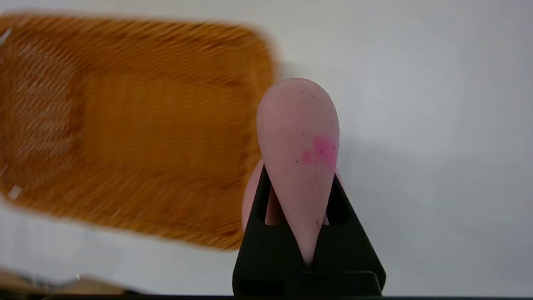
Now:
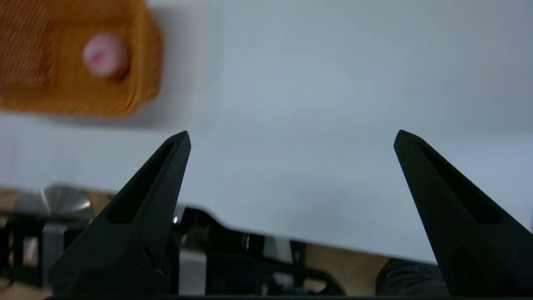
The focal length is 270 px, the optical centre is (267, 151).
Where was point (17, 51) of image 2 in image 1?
[39, 106]
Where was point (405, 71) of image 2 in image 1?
out of view
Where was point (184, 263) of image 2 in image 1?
out of view
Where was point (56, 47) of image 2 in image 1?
[90, 93]
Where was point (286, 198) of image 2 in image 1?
out of view
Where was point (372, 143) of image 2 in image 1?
out of view
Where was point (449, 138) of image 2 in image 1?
out of view
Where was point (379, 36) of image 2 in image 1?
out of view
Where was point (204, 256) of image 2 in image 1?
out of view
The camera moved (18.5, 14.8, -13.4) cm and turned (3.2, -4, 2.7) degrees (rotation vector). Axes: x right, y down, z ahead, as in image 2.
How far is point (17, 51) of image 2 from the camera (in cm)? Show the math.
Match in image 1: (39, 106)
Lens distortion: small
With the camera's turn undone = (39, 106) rotated by (-3.2, 4, -2.7) degrees = (69, 133)
Shift in y = 133 - 51 = 82 px
Pixels from centre = 133 - 151 = -18 px
Depth = (focal length * move down - pixels from centre * move ahead) / shift = (270 * 14.8 - (-18) * (-13.4)) / 82 = (3996 - 241.2) / 82 = 3754.8 / 82 = 45.8 cm
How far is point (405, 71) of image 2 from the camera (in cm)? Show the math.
Match in image 1: out of view, so can't triangulate
Depth ~ 37.2 cm
